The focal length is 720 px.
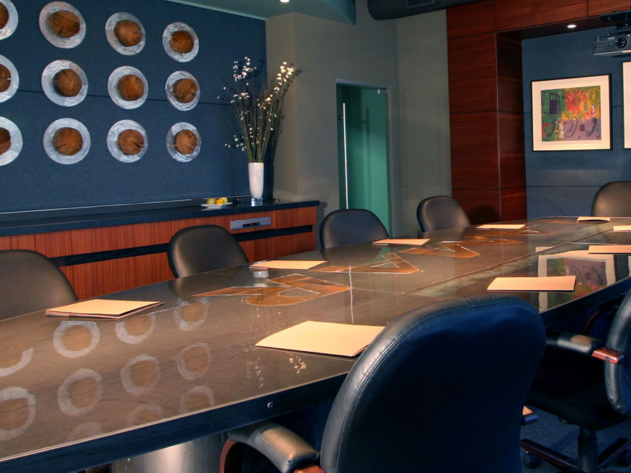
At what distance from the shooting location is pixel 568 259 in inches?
129

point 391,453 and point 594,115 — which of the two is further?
point 594,115

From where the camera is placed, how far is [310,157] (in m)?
6.87

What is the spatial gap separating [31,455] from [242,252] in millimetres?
2541

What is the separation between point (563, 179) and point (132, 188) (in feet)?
14.5

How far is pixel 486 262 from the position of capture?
129 inches

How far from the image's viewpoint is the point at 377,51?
7.87 m

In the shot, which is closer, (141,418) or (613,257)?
(141,418)

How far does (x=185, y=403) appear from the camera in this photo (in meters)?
1.47

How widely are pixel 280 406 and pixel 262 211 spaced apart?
15.1 feet

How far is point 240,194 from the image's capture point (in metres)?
6.79

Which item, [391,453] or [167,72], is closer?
[391,453]

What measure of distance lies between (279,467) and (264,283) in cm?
161

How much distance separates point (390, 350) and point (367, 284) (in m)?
1.53

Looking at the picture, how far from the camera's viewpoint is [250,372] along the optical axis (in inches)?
66.4

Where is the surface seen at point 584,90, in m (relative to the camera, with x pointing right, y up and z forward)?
(2.72, 1.48, 7.30)

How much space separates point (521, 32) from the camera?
7.27 m

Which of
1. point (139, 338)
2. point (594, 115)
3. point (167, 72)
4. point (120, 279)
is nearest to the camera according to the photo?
point (139, 338)

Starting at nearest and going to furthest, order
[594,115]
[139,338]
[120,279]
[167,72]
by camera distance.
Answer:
1. [139,338]
2. [120,279]
3. [167,72]
4. [594,115]

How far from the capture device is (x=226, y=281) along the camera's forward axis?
305cm

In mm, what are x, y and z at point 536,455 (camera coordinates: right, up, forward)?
(881, -877, 2863)

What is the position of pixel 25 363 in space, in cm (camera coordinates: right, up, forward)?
(-75, -33, 186)

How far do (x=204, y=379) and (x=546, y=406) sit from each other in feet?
4.07
